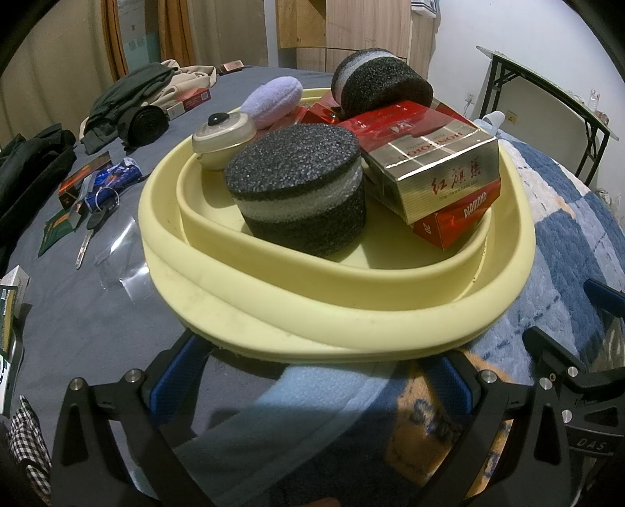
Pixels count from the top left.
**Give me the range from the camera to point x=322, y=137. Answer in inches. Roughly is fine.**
Roughly 4 in.

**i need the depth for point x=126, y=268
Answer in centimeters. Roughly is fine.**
It's roughly 12 cm from the lens.

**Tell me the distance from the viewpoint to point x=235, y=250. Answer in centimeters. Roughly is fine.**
The camera is 9 cm from point x=235, y=250.

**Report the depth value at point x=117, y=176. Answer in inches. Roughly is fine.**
7 in from the camera.

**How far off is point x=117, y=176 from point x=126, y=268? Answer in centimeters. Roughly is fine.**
The distance is about 12 cm.

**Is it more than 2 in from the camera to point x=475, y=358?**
Yes

